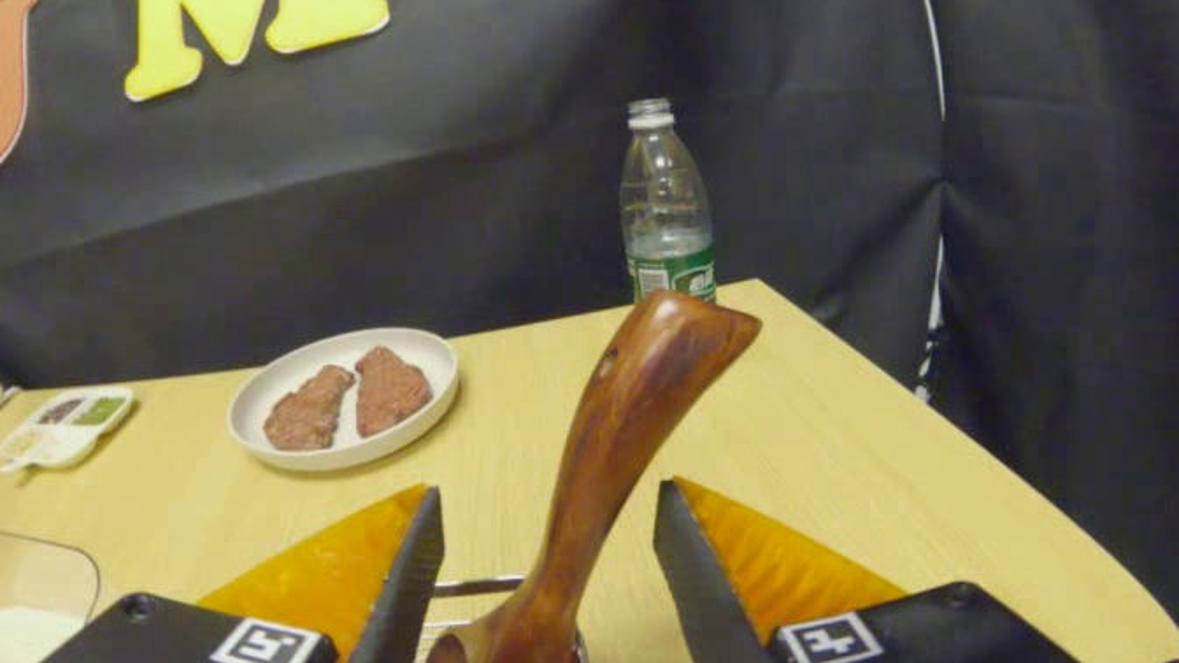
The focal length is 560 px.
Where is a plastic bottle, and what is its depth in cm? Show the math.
Pixel: (665, 207)
Edges: (620, 202), (707, 197)
Size in pixels = √((707 - 620)² + (202 - 197)²) = 87 px
Real size ≈ 5.8 cm
Distance from the camera = focal length · real size / size in pixels = 560 · 5.8 / 87 = 37.3 cm
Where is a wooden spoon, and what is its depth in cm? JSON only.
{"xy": [621, 455], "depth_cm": 10.1}
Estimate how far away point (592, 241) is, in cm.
65.4
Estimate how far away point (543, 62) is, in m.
0.57
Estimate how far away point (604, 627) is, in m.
0.20
